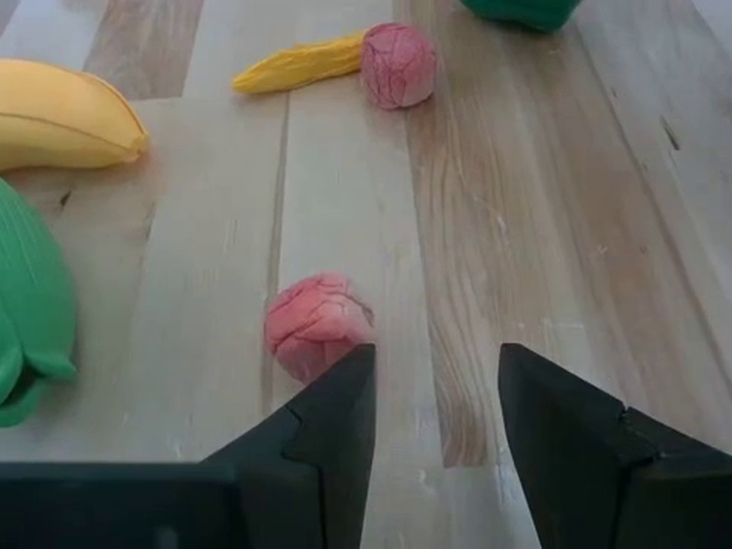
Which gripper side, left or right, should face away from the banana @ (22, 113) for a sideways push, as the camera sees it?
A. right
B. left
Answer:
A
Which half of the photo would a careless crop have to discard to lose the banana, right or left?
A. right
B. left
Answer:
B
